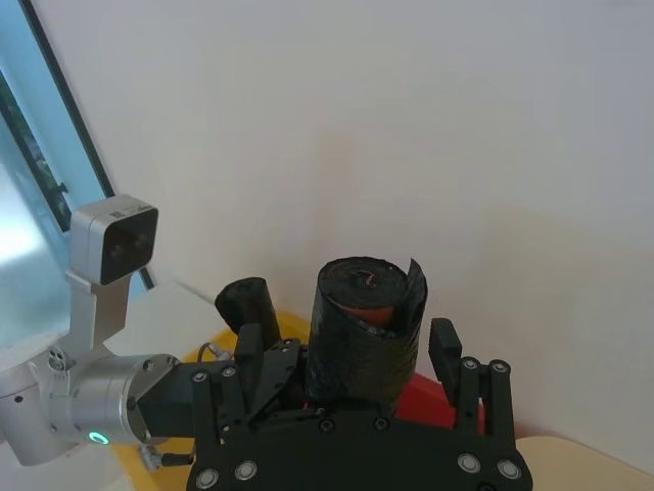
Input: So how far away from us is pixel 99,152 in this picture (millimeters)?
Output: ~899 mm.
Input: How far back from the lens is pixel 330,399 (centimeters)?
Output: ~19.7 cm.
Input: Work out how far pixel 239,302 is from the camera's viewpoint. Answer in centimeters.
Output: ~43.8 cm.
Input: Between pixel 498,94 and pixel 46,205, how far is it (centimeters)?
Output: ~187.7 cm.
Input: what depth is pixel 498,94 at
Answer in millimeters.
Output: ~259 mm.
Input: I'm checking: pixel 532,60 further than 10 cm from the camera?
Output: Yes.
